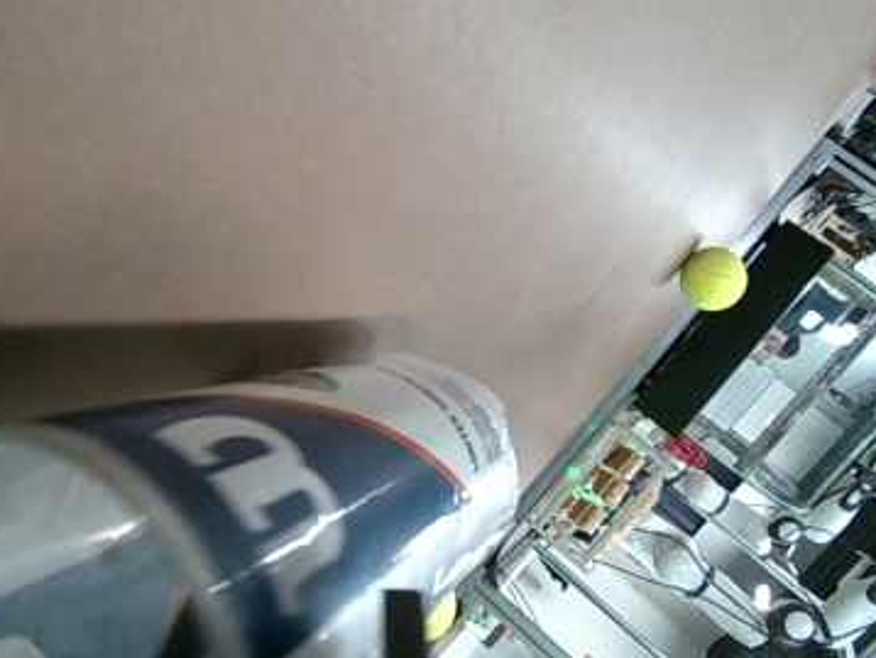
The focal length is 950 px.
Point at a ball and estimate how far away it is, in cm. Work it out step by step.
Pixel: (713, 280)
Edges: (691, 302), (736, 257)
Size in the image = √((736 − 691)² + (302 − 257)²) = 64 px
Actual size ≈ 6.4 cm
Distance from the camera = focal length × actual size ÷ size in the image = 950 × 6.4 ÷ 64 = 95.0 cm
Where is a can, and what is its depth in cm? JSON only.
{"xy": [6, 573], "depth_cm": 14.9}
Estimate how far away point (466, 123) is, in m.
0.249
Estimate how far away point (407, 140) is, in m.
0.226
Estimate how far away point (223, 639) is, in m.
0.124
